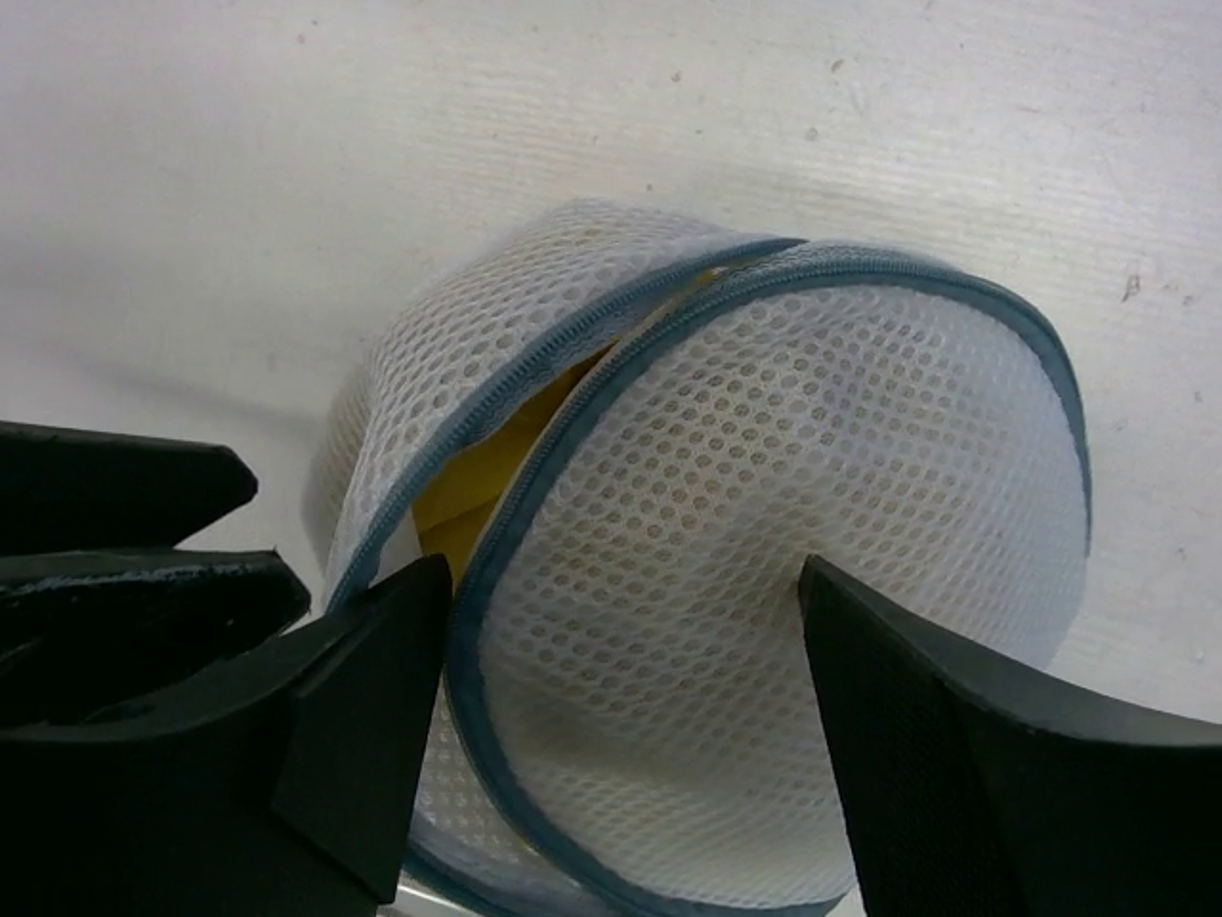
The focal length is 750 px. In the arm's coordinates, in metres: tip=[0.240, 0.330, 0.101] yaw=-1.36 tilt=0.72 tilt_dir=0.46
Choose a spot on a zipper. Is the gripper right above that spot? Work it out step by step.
Zipper: at (541, 461)
Spot straight below the gripper: (619, 560)
Gap right in the image ≈ -0.010 m
Gap up in the image ≈ 0.022 m
Image right, in the arm's axes = (cos(yaw), sin(yaw)) = (cos(-1.36), sin(-1.36)) = (0.209, -0.978)
Image up, in the arm's axes = (-sin(yaw), cos(yaw)) = (0.978, 0.209)
Move = gap right · image right + gap up · image up = -0.010 · (0.209, -0.978) + 0.022 · (0.978, 0.209) = (0.019, 0.014) m
Target = tip + move = (0.240, 0.330) + (0.019, 0.014) = (0.259, 0.344) m
Length of the move = √(0.019² + 0.014²) = 0.024 m
Lined up (within 0.02 m)? 0.024 ≥ 0.02, so no
